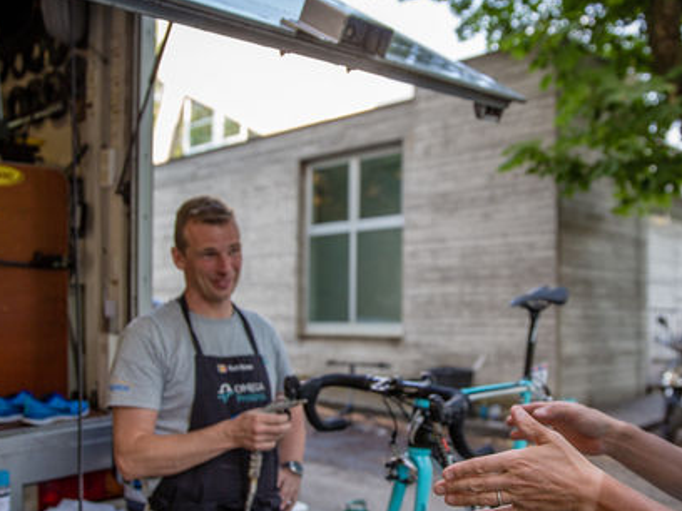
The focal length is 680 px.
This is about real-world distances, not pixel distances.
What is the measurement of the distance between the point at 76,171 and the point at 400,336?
768 centimetres

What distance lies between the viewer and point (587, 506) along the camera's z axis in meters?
1.05

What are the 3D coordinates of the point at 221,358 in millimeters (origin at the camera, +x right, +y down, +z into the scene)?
(-438, 387, 2596)

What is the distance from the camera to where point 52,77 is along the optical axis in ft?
13.5

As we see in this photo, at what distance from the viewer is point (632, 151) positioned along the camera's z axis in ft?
19.2

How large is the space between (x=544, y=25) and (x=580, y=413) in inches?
221

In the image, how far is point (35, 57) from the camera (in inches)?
166

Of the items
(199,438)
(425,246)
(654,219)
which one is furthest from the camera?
(654,219)

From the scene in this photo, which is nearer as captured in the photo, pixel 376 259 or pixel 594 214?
pixel 594 214

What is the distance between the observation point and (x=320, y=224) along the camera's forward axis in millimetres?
12344

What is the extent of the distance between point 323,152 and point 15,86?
7.80 meters

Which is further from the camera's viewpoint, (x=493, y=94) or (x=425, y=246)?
(x=425, y=246)

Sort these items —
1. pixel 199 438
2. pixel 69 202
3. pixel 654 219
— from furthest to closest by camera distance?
pixel 654 219, pixel 69 202, pixel 199 438

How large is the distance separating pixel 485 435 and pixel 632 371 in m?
3.15

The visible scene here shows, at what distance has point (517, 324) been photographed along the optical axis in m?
9.07

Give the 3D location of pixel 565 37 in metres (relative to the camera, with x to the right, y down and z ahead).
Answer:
(2.10, -2.03, 6.25)

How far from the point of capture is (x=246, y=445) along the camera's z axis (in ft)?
7.51

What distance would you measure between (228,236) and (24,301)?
1.54m

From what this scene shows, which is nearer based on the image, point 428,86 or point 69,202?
point 428,86

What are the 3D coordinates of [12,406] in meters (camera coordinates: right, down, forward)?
(-1.52, 0.72, 3.37)

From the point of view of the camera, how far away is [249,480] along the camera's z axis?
241 cm

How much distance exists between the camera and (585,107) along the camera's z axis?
6.34m

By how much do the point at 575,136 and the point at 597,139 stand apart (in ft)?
1.38
